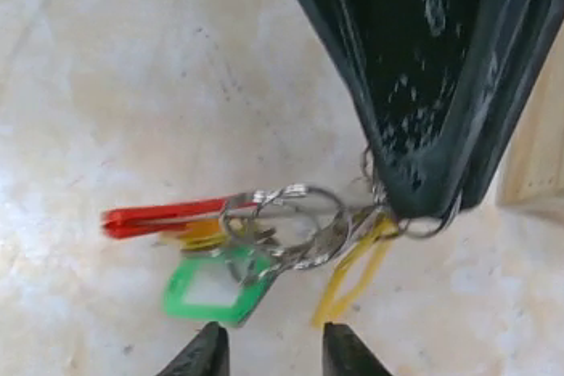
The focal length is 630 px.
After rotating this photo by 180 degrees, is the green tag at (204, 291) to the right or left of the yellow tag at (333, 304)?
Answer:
right
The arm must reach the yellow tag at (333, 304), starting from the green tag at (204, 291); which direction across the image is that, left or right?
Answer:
right
